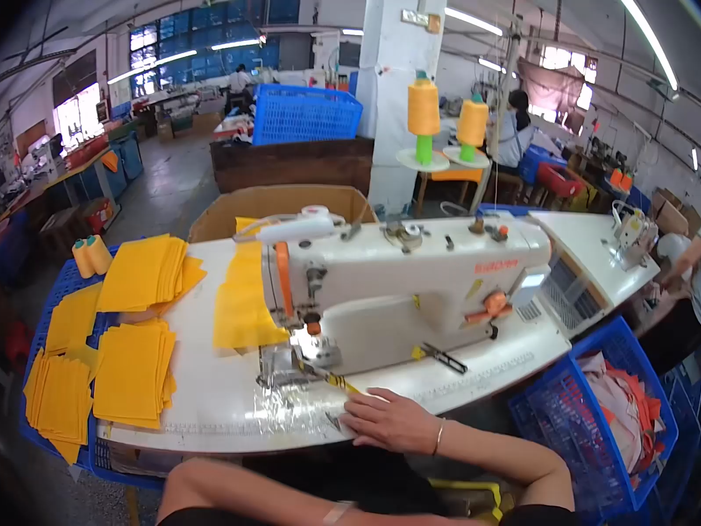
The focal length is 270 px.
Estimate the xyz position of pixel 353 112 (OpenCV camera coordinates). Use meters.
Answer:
(0.012, -0.845, 1.351)

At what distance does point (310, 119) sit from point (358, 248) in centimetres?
123.4

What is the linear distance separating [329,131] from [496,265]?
130.8cm

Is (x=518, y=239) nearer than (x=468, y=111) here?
Yes

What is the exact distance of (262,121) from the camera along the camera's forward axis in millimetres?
1252

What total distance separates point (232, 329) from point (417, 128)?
548 mm

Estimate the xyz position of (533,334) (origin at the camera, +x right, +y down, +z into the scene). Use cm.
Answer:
(42.2, 16.7, 50.5)

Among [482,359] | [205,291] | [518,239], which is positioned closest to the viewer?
[518,239]

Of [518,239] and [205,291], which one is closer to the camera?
[518,239]

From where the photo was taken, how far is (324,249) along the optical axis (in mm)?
332

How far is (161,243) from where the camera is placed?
1.695ft

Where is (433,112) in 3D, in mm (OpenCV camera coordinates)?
(166, -307, 469)

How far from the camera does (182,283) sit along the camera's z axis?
0.530 metres

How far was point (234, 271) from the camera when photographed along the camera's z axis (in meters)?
0.571

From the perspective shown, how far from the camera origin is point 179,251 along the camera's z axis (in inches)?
22.21

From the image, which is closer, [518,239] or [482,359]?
[518,239]

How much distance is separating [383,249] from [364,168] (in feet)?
4.437

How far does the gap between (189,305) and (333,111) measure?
1.247 metres

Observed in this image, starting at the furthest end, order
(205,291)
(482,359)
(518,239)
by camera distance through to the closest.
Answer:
(205,291) > (482,359) > (518,239)

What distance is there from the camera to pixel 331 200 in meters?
1.106

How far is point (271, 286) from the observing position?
327 mm

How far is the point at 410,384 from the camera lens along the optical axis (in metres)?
0.426

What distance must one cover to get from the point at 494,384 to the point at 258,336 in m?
0.457
